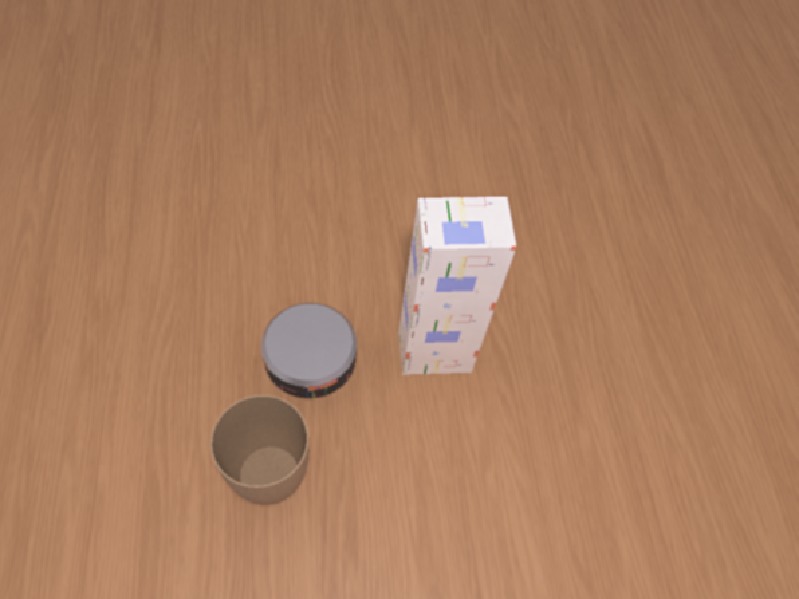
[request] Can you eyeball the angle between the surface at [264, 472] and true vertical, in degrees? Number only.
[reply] 90
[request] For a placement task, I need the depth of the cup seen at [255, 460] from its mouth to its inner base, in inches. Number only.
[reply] 3.2
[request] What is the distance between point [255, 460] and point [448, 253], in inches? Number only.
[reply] 9.8
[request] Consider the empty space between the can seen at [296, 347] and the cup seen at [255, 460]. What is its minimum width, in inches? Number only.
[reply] 1.7
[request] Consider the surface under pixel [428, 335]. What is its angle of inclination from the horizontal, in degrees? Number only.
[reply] 90
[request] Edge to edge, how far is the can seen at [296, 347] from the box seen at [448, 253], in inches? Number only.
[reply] 1.6
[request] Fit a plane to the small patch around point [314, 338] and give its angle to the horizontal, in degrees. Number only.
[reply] 0
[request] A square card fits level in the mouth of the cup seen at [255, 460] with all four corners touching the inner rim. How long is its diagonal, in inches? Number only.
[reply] 2.7
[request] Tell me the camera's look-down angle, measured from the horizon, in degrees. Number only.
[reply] 58
